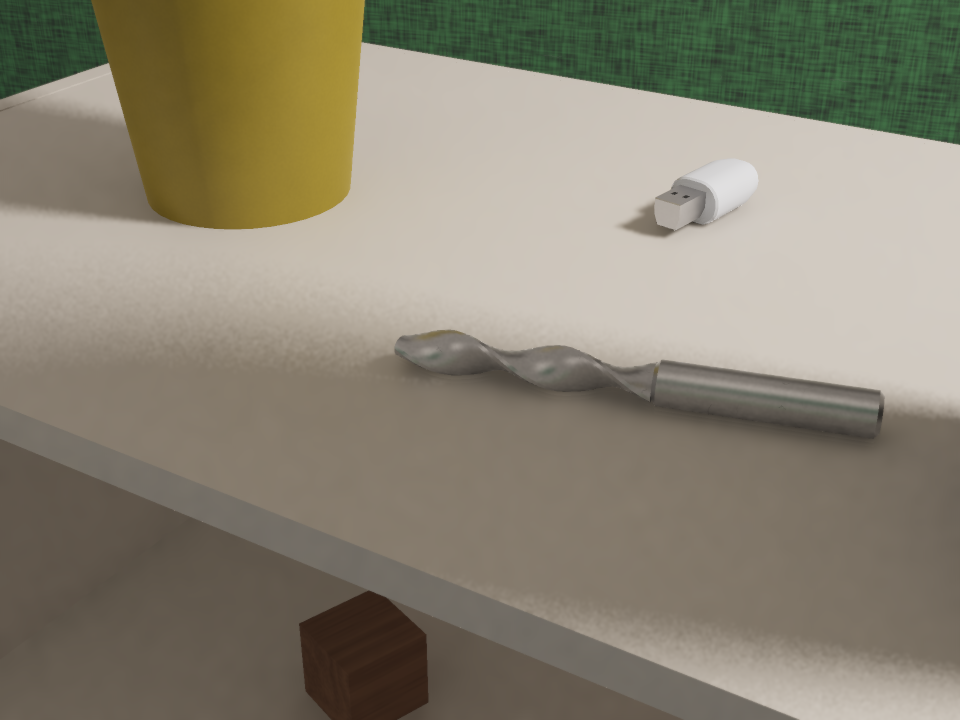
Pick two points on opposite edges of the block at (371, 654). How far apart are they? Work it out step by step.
Real span ≈ 4.5 cm
Edge pixels: (302, 657), (426, 653)
Span in the image = √((426 − 302)² + (657 − 653)²) = 124 px
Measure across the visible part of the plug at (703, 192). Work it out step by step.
Real span ≈ 1.4 cm
Edge pixels: (693, 171), (717, 218)
Span in the image = √((717 − 693)² + (218 − 171)²) = 53 px
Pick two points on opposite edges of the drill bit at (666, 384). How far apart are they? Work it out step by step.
Real span ≈ 9.7 cm
Edge pixels: (395, 345), (882, 415)
Span in the image = √((882 − 395)² + (415 − 345)²) = 492 px
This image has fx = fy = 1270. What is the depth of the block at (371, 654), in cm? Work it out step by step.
Distance = focal length × real span ÷ span in the image = 1270 × 4.5 ÷ 124 = 46.1 cm
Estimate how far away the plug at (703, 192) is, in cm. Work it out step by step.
Distance = focal length × real span ÷ span in the image = 1270 × 1.4 ÷ 53 = 33.5 cm
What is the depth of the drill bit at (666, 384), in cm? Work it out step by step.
Distance = focal length × real span ÷ span in the image = 1270 × 9.7 ÷ 492 = 25.0 cm
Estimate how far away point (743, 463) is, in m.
0.236
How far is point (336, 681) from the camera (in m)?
0.437
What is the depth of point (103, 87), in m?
0.439
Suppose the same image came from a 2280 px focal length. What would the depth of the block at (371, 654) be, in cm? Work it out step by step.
Distance = focal length × real span ÷ span in the image = 2280 × 4.5 ÷ 124 = 82.7 cm
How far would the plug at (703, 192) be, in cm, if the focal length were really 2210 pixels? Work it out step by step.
Distance = focal length × real span ÷ span in the image = 2210 × 1.4 ÷ 53 = 58.4 cm
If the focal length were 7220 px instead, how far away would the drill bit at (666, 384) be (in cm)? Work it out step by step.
Distance = focal length × real span ÷ span in the image = 7220 × 9.7 ÷ 492 = 142.3 cm
